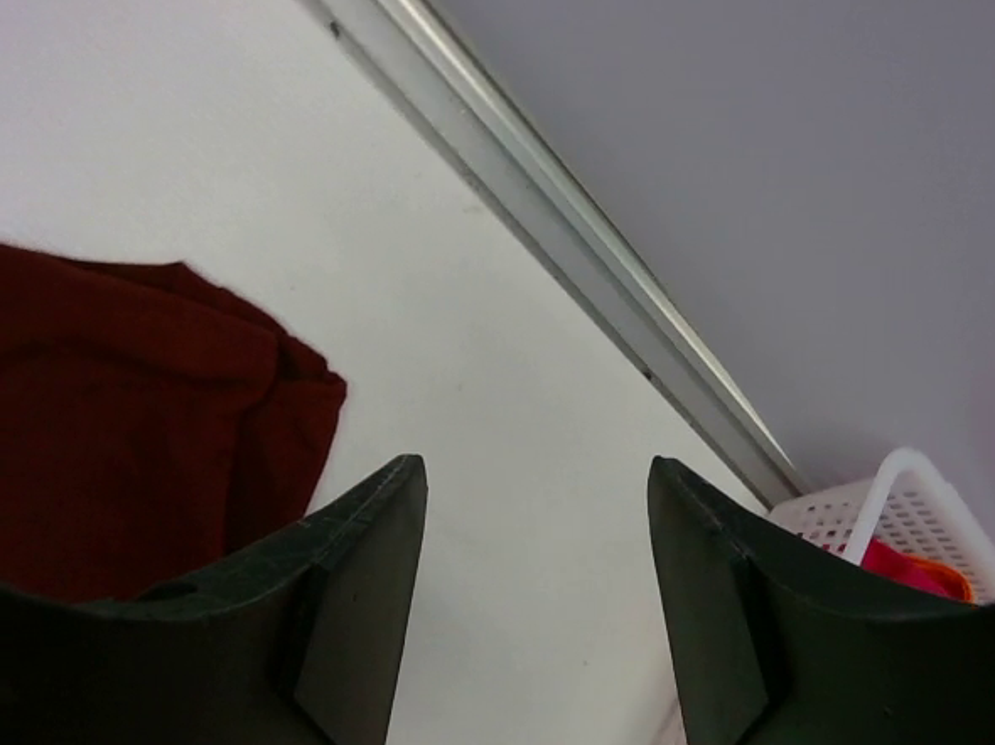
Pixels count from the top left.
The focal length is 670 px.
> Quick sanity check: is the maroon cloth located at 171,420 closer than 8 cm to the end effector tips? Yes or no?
No
